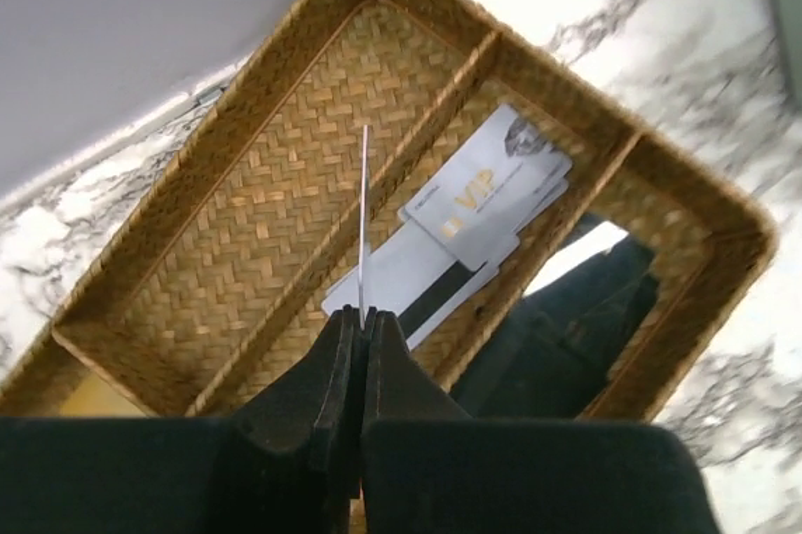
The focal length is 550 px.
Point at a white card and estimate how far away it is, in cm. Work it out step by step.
Position in the image: (506, 167)
Opposite edges: (439, 240), (538, 133)
Size in the image = √((538 − 439)² + (240 − 133)²) = 146 px
Physical size ≈ 8.4 cm
Distance = focal length × physical size / size in the image = 550 × 8.4 / 146 = 31.6 cm
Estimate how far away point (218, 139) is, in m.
0.288
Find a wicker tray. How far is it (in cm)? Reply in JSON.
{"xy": [198, 303], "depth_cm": 31.7}
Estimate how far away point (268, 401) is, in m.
0.085
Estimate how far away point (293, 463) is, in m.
0.043
